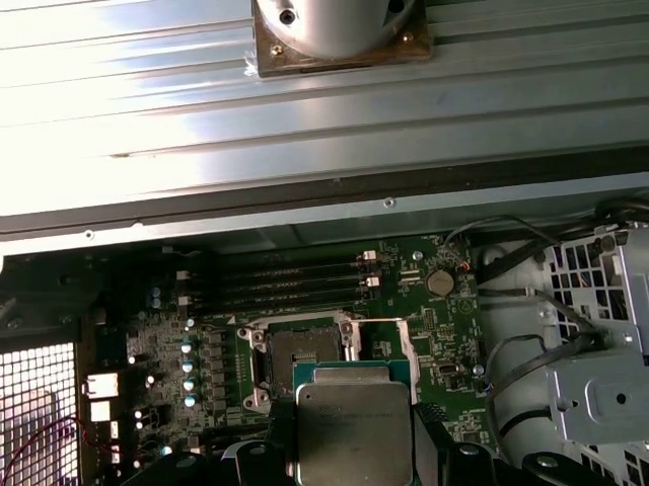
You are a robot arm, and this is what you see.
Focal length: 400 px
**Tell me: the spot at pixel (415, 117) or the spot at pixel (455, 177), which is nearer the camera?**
the spot at pixel (455, 177)

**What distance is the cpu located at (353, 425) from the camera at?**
14.9 cm

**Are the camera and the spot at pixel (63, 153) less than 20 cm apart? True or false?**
false

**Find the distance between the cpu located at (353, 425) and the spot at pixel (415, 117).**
26.9 cm

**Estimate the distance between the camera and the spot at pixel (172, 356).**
32.2 cm

